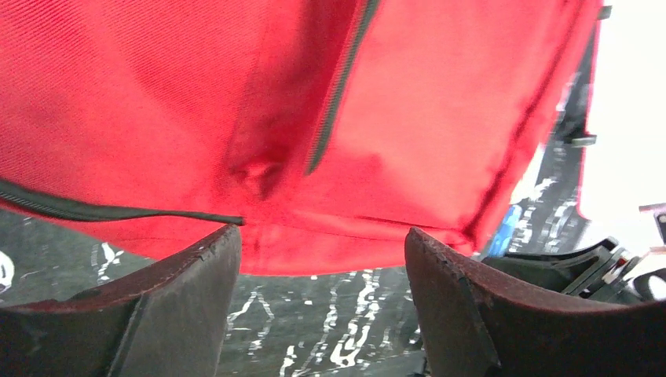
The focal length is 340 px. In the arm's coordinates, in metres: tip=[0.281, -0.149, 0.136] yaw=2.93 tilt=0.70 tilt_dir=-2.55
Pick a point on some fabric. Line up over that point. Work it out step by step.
Fabric: at (440, 118)
Where the gripper would land: (271, 188)
Error right in the image: about 0.118 m
Error up in the image: about 0.032 m
Image right, in the arm's axes = (cos(yaw), sin(yaw)) = (cos(2.93), sin(2.93)) = (-0.978, 0.210)
Image up, in the arm's axes = (-sin(yaw), cos(yaw)) = (-0.210, -0.978)
Move = error right * image right + error up * image up = 0.118 * (-0.978, 0.210) + 0.032 * (-0.210, -0.978) = (-0.122, -0.007) m
Target = tip + move = (0.281, -0.149) + (-0.122, -0.007) = (0.159, -0.156) m
Distance to move = sqrt((-0.122)^2 + (-0.007)^2) = 0.122 m
Lined up before the move (within 0.02 m)? 0.122 >= 0.02, so no
